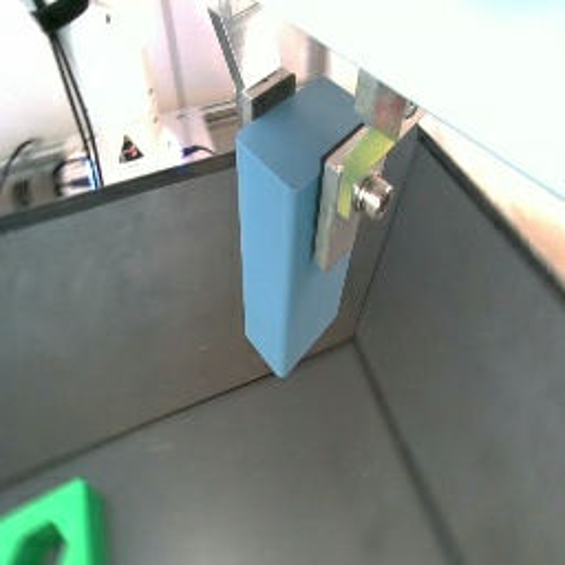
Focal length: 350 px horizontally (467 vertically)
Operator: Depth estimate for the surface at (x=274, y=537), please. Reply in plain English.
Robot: The surface at (x=274, y=537) sits about 37.4cm away.
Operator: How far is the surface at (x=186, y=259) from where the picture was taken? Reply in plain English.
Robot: It's 42.5cm away.
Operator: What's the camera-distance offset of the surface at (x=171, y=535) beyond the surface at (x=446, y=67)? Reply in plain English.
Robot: Roughly 31.0cm.
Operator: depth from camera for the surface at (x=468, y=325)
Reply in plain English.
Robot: Around 38.7cm.
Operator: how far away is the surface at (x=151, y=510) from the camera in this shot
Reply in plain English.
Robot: That's 38.8cm.
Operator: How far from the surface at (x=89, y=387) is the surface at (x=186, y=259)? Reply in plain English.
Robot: Somewhere around 16.2cm.
